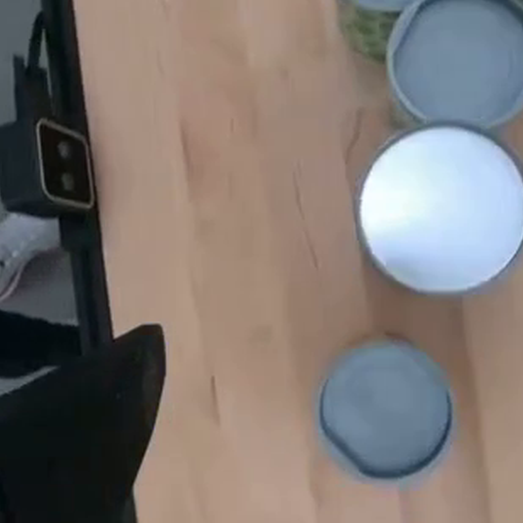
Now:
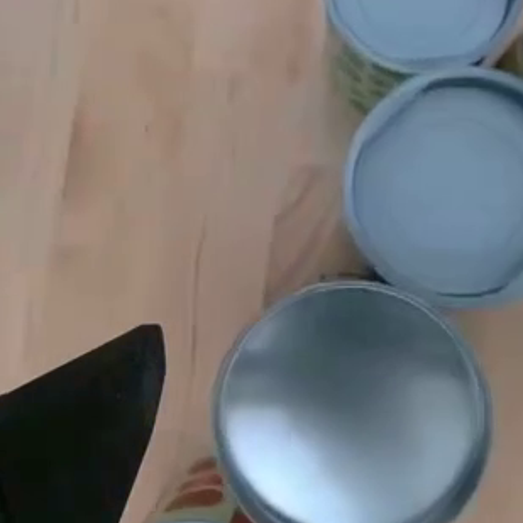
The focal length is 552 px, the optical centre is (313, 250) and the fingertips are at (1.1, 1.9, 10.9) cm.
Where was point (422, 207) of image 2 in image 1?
[443, 80]
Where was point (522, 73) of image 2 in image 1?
out of view
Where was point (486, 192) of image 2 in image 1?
[480, 59]
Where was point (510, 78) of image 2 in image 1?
out of view
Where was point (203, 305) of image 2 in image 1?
[311, 227]
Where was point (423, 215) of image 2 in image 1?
[446, 85]
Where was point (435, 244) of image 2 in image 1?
[459, 99]
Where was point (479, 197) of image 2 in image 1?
[477, 63]
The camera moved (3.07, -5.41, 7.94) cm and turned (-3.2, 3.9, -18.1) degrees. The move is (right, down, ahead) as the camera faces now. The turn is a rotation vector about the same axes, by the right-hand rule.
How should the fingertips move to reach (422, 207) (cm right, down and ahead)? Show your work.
Match in image 1: (443, 80)
Lens distortion: small
Without the rotation = (443, 80) rotated by (3.2, -3.9, 18.1) degrees = (457, 93)
Shift in y = 93 - 207 = -114 px
Pixels from centre = 93 - 250 = -157 px
Depth = (focal length · move down - pixels from centre · move ahead) / shift = (552 · (-5.41) - (-157) · 7.94) / (-114) = (-2986.32 - (-1246.58)) / (-114) = -1739.74 / (-114) = 15.3 cm
Right of the camera = (x - centre x) · depth / focal length = (422 - 313) · 15.3 / 552 = 3.0 cm
Down from the camera = (y - centre y) · depth / focal length = (207 - 250) · 15.3 / 552 = -1.2 cm
Offset = (right, down, depth) - fingertips = (3.0, -1.2, 15.3) - (1.1, 1.9, 10.9) = (1.9, -3.1, 4.4) cm
Is that point where the fingertips would close? no
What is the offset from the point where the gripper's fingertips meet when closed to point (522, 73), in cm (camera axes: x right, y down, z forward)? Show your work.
Match in image 1: out of view, so can't triangulate
Estimated depth ≈ 15.7 cm
Right of the camera = (x - centre x) · depth / focal length = (522 - 313) · 15.7 / 552 = 5.9 cm
Down from the camera = (y - centre y) · depth / focal length = (73 - 250) · 15.7 / 552 = -5.0 cm
Offset = (right, down, depth) - fingertips = (5.9, -5.0, 15.7) - (1.1, 1.9, 10.9) = (4.8, -6.9, 4.8) cm
Is that point where the fingertips would close? no
